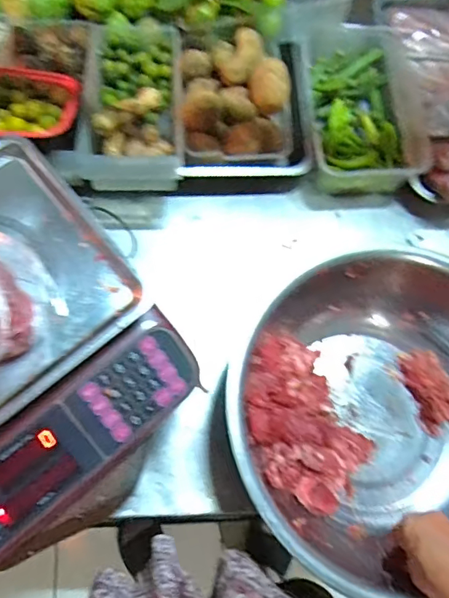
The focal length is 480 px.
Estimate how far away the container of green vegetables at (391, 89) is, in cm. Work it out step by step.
Endpoints: (364, 25), (364, 193)
True size ~ 26.0 cm
Size in the image = 193 - 25 = 168 px
Depth = focal length * true size / size in the image = 480 * 26.0 / 168 = 74.3 cm
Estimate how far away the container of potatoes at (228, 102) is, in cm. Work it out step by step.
Endpoints: (239, 27), (238, 161)
True size ~ 19.7 cm
Size in the image = sqrt((239 - 238)**2 + (161 - 27)**2) = 134 px
Depth = focal length * true size / size in the image = 480 * 19.7 / 134 = 70.6 cm
